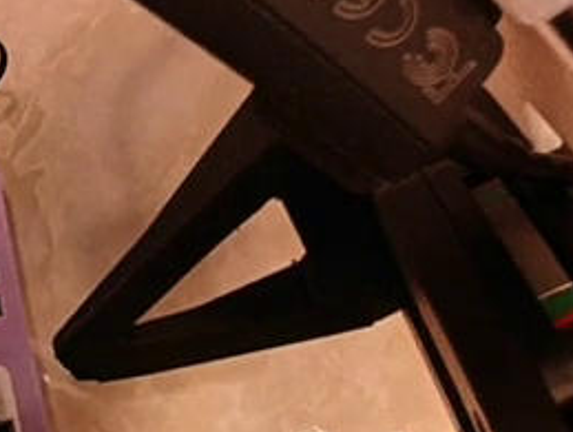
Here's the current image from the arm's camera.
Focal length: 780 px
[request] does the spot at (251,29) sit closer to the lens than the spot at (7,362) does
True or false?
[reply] True.
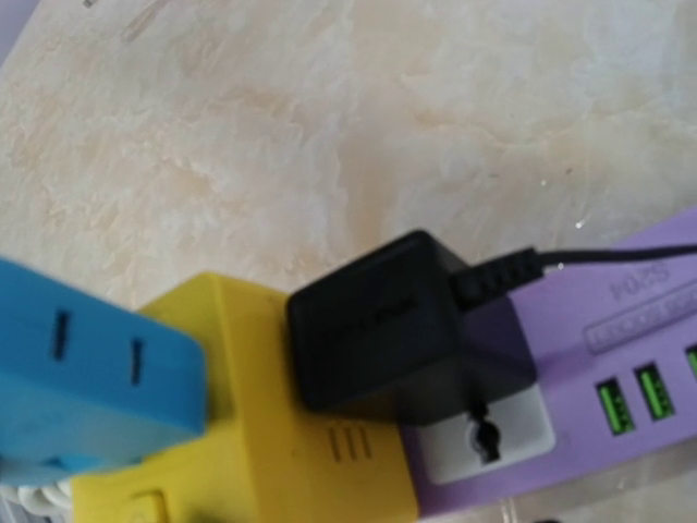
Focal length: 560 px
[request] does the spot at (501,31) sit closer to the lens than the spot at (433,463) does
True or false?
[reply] False.
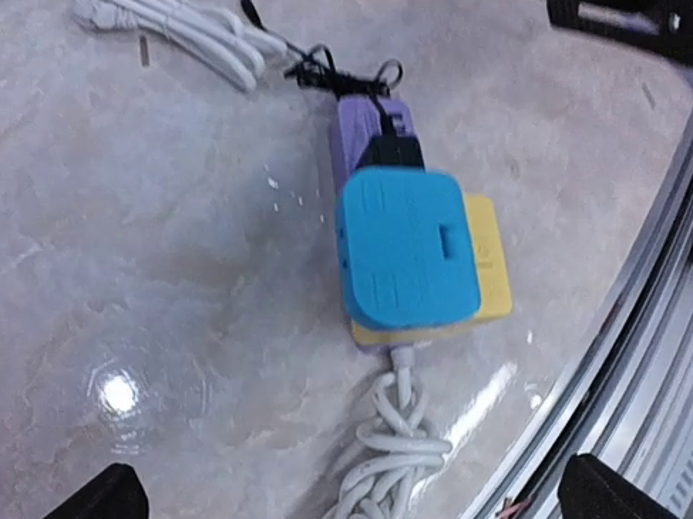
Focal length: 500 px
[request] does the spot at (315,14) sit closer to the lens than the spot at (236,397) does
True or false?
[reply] False.
